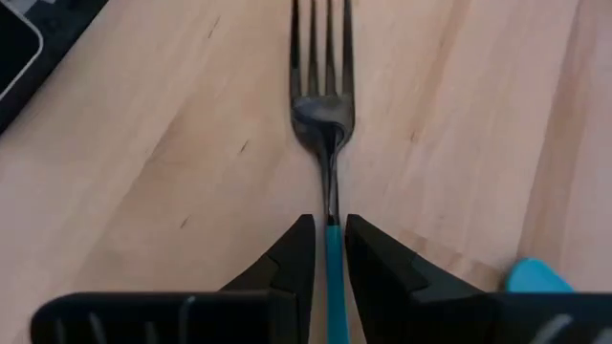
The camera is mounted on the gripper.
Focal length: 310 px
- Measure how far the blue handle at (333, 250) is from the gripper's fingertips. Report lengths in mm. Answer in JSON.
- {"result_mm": 14}
